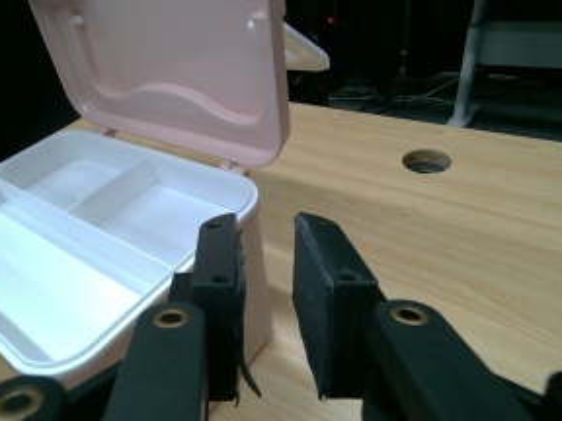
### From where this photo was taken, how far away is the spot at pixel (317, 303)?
It's 8.2 centimetres away.

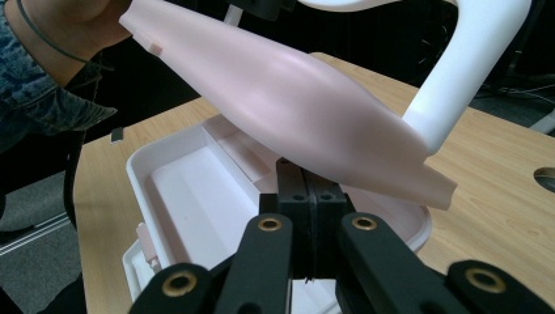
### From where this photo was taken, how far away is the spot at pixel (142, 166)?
It's 26.4 centimetres away.

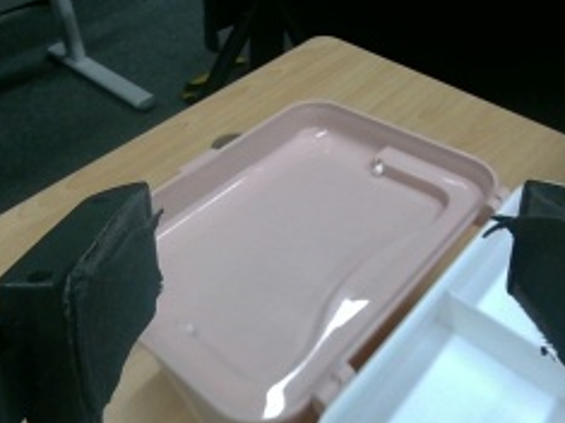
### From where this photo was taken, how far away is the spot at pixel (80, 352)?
It's 7.4 centimetres away.

